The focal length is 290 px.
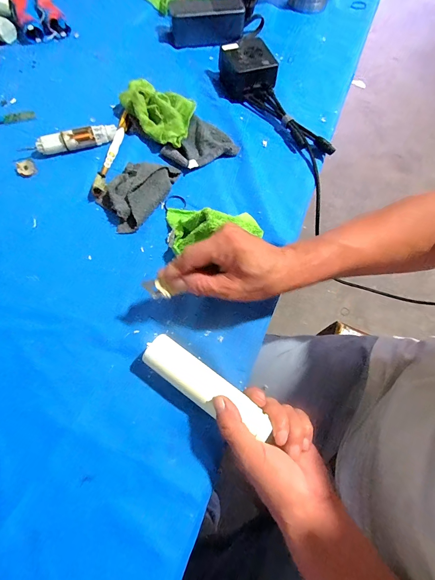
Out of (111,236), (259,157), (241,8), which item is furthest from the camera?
(241,8)

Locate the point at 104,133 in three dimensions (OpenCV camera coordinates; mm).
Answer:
(-164, -227, 424)

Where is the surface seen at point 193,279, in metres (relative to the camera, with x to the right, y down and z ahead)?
(-0.024, -0.010, 0.284)

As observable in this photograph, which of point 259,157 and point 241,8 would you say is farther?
point 241,8

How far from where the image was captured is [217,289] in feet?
0.92

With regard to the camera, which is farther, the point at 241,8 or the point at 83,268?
the point at 241,8

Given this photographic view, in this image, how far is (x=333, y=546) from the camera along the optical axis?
0.777 feet

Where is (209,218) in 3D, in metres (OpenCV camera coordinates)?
(-0.009, -0.083, 0.337)

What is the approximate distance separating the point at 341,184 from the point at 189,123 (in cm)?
98.5

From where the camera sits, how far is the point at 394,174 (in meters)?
1.20

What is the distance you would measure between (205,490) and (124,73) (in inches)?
24.56

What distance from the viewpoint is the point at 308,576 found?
23.4 cm

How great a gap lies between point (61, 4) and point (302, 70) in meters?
0.47

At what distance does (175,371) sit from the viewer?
291 mm

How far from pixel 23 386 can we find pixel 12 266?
146 millimetres

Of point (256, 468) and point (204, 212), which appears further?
point (204, 212)

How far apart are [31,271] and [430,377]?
47.6 centimetres

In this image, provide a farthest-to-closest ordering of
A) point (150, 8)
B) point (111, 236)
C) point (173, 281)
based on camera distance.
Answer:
point (150, 8), point (111, 236), point (173, 281)

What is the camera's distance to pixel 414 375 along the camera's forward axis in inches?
13.22

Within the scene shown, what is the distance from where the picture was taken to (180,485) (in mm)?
277

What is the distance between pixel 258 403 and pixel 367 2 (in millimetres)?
834

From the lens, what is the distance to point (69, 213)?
38.7 cm

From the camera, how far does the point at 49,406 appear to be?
0.30 metres
